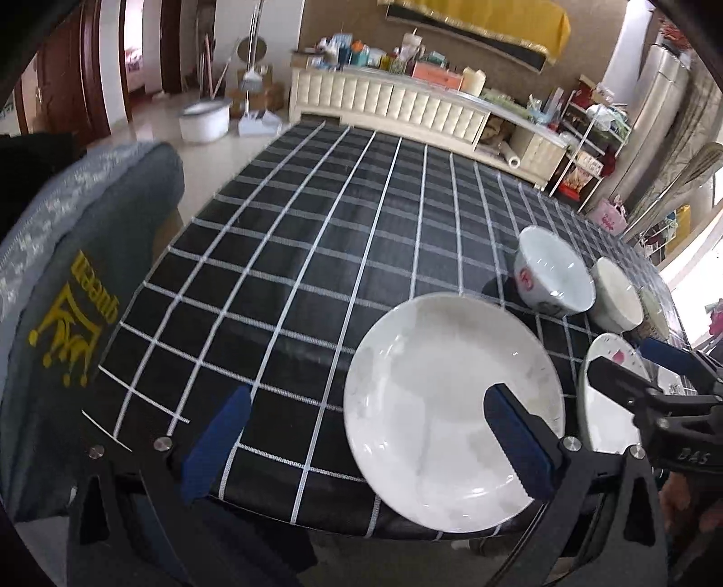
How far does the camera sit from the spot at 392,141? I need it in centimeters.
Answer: 42.5 cm.
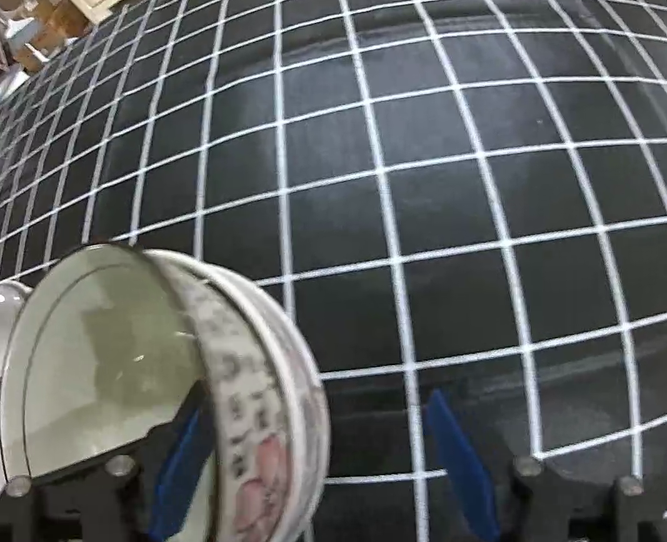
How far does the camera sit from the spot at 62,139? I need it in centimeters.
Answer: 26.8 cm.
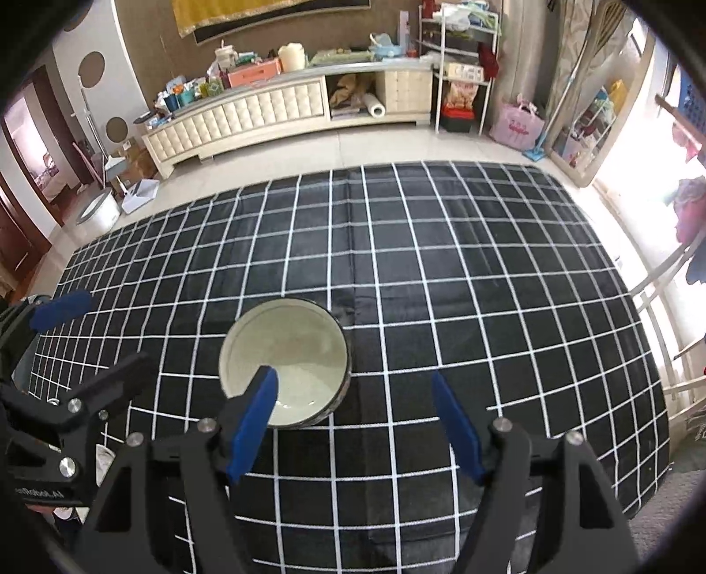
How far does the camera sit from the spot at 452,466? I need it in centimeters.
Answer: 17.7 cm.
